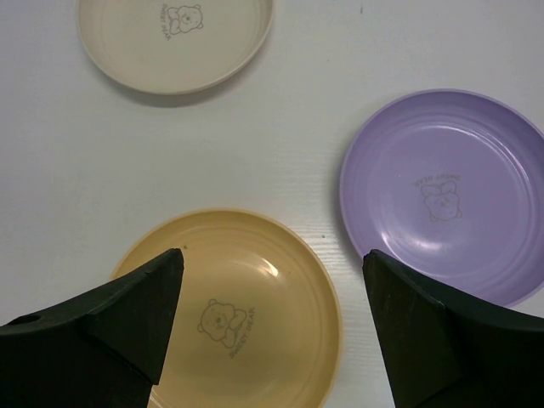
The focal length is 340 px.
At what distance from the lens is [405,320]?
0.10 m

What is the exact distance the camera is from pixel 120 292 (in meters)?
0.09

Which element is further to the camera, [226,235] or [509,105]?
[509,105]

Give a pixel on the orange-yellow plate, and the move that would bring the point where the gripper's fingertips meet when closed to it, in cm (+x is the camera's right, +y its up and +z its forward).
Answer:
(246, 314), offset (-2.4, -7.0, 13.8)

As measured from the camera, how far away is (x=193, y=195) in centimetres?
31.3

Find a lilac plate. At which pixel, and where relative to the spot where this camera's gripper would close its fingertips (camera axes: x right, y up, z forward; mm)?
[446,195], offset (157, 33, 156)

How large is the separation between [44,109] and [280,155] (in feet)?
0.80

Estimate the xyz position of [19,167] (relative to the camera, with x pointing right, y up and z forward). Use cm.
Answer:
(-25.2, 3.9, 32.2)

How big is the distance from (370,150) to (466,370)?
255 mm

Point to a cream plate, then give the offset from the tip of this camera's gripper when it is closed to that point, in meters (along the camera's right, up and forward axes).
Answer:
(173, 38), offset (-0.106, 0.198, 0.197)

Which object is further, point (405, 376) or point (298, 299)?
point (298, 299)

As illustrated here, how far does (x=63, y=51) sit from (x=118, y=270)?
246mm

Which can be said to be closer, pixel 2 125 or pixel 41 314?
pixel 41 314

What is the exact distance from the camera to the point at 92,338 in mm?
76

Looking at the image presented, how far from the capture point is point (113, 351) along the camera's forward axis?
0.281ft

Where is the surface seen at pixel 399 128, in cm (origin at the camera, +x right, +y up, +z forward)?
(11.4, 7.4, 31.1)

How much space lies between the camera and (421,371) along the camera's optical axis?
9.2cm

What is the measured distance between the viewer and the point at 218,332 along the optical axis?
284mm

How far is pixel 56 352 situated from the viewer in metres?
0.06

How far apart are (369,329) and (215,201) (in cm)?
17.7
